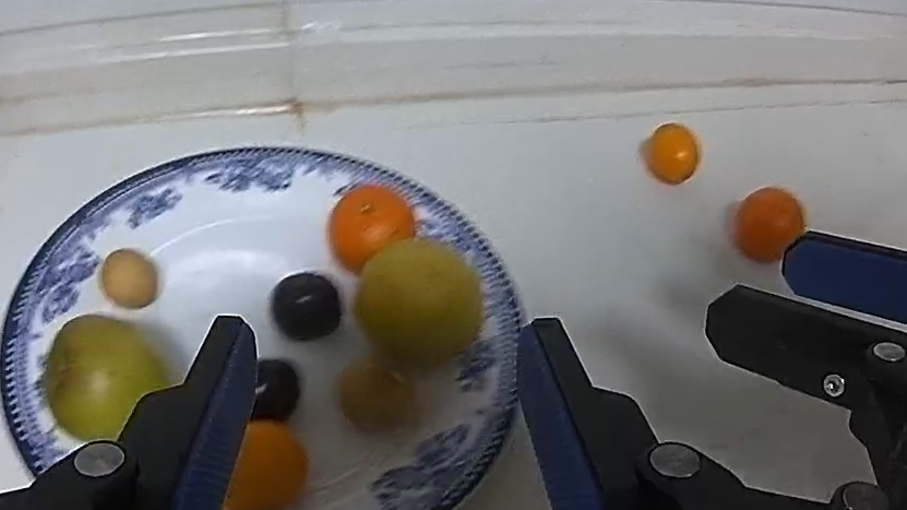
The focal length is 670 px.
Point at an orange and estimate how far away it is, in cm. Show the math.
Position in the image: (372, 216)
Edges: (329, 245), (403, 199)
Span in the image = sqrt((403 - 329)**2 + (245 - 199)**2) = 87 px
Physical span ~ 3.8 cm
Distance = focal length * physical span / span in the image = 670 * 3.8 / 87 = 29.3 cm
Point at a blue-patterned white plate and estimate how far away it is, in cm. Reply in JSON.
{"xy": [227, 222], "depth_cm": 31.9}
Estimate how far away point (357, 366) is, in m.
0.243
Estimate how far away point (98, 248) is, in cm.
29.3
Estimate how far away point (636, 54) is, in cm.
42.4
